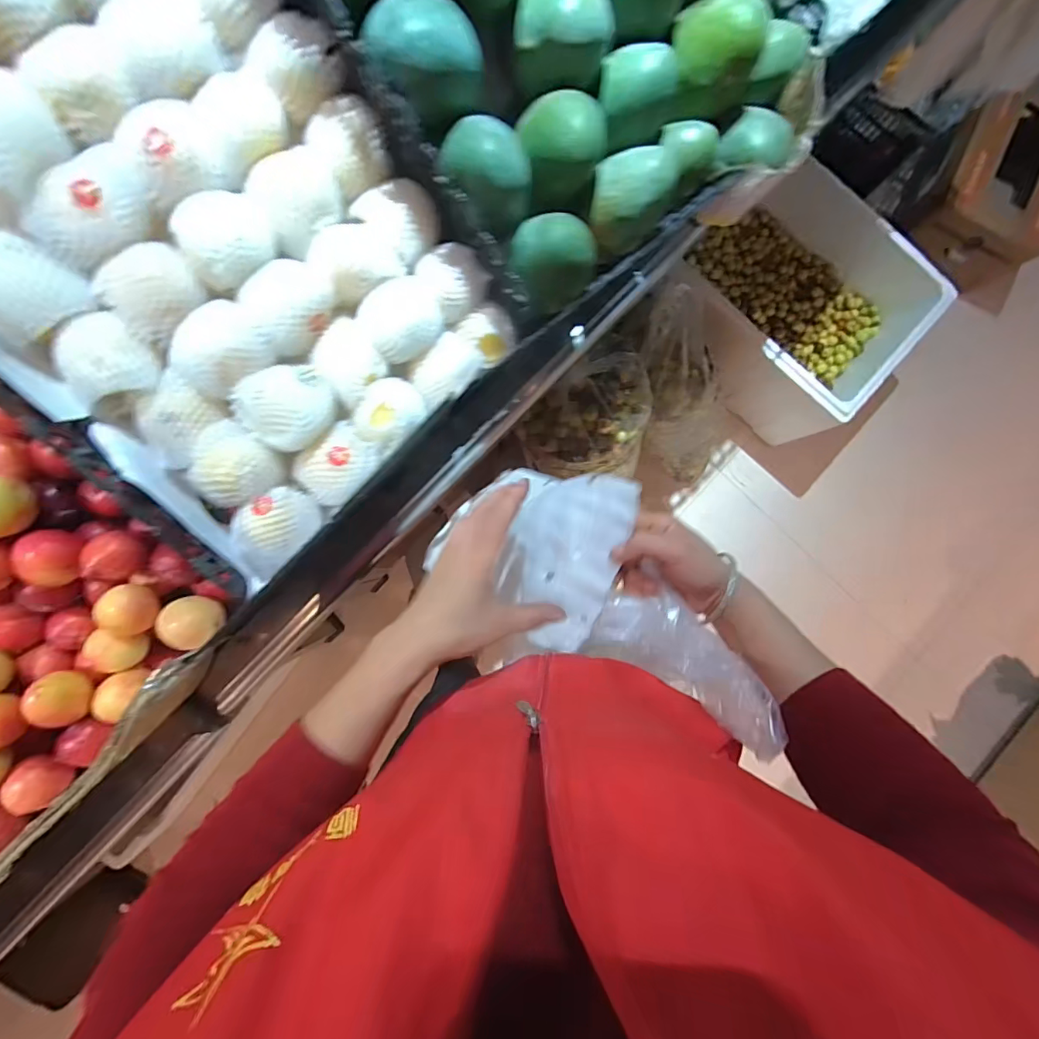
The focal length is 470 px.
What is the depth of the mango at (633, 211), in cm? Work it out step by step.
Edges: (637, 147), (617, 258)
Real size ≈ 11.6 cm
Apparent size = √((637 − 617)² + (258 − 147)²) = 113 px
Depth = focal length × real size ÷ apparent size = 470 × 11.6 ÷ 113 = 48.2 cm
